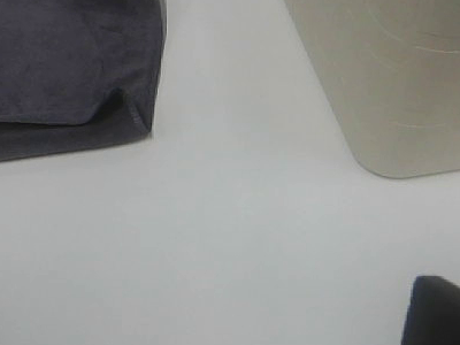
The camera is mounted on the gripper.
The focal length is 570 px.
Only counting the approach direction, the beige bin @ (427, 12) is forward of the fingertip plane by 21.5 centimeters.
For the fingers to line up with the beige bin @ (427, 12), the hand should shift 12.8 centimeters right.
